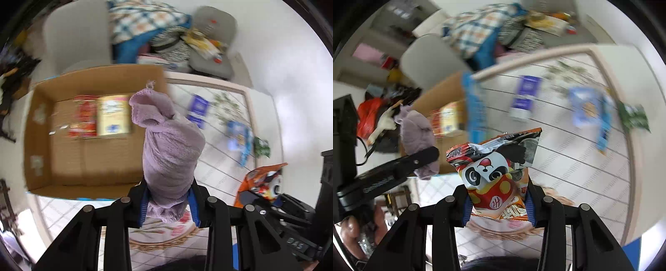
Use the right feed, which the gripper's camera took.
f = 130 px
<question>Depth estimate for the patterned tablecloth at pixel column 572, row 158, please. (in cm)</question>
<answer>26.3 cm</answer>
<question>Need to know the nearer one: the light blue bear pack at pixel column 587, row 108 or the purple pouch at pixel column 525, row 95.</question>
<answer>the light blue bear pack</answer>
<question>Of the orange panda snack bag at pixel column 497, row 172 and the blue tube pack at pixel column 603, row 129, which sits deeper in the scene?</question>
<answer>the blue tube pack</answer>
<question>Answer this for the image: the spot at pixel column 394, row 94 closer to the camera than the spot at pixel column 506, row 162?</question>
<answer>no</answer>
<question>Does the spot at pixel column 587, row 175 appear closer to the camera than the spot at pixel column 529, row 226 in this picture?</question>
<answer>yes</answer>
